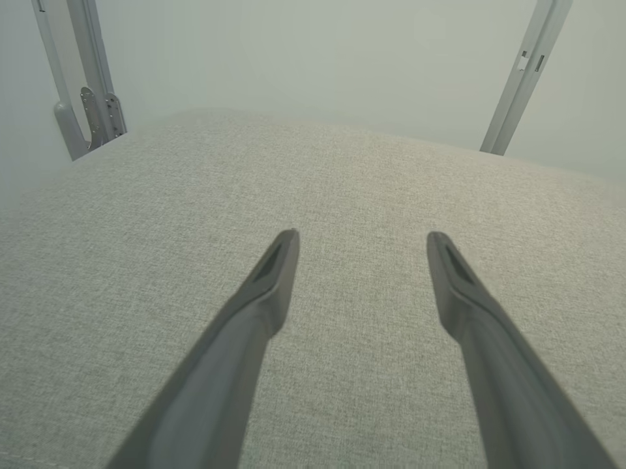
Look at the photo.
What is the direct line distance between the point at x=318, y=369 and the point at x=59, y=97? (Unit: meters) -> 0.870
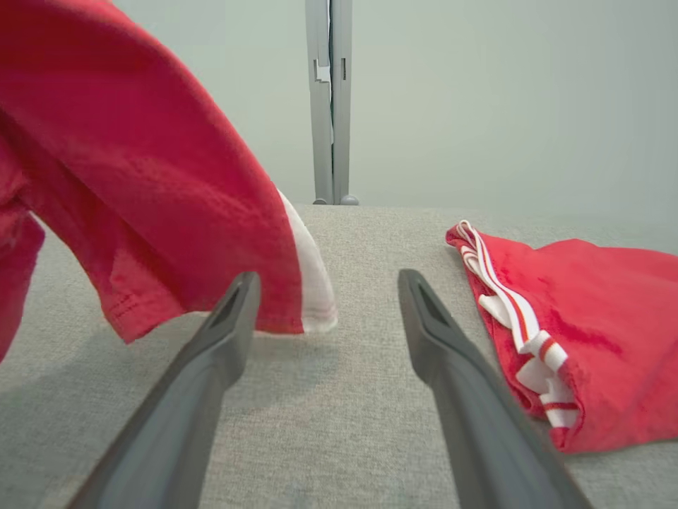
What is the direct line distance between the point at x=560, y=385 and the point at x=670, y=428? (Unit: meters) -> 0.060
